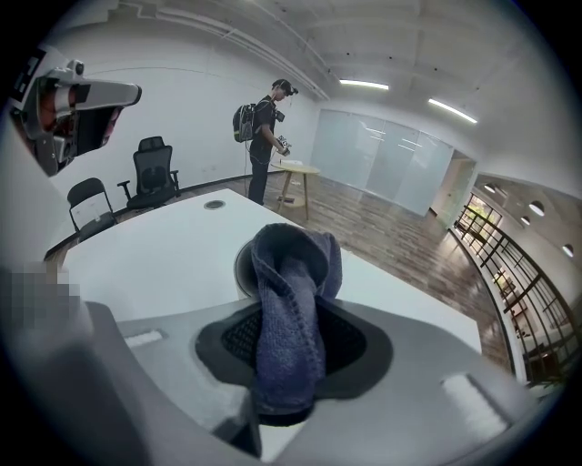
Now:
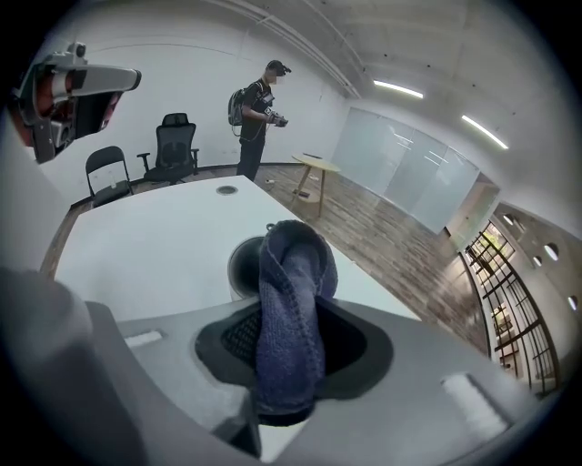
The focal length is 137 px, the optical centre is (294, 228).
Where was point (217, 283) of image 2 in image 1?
[222, 294]
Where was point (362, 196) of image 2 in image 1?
[345, 193]
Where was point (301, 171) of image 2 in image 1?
[282, 178]
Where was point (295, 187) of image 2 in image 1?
[278, 194]
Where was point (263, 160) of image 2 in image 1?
[245, 173]
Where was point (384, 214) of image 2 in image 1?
[369, 206]
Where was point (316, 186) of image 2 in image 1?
[300, 190]
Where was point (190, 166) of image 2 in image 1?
[171, 188]
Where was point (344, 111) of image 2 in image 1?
[315, 114]
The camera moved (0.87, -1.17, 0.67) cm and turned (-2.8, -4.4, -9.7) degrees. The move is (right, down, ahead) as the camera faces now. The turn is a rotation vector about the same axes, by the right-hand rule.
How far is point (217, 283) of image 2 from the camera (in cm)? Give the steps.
In image 1: (222, 294)
Lens distortion: too large to triangulate
Depth by eye ≈ 17.9 cm
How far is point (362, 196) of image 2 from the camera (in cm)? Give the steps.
In image 1: (345, 193)
Lens distortion: small
Corrected for the turn = (345, 193) rotated by (2.8, 4.4, 9.7) degrees = (364, 195)
Shift in x = 364 - 362 = 2 px, too small to triangulate
Depth by eye ≈ 313.4 cm
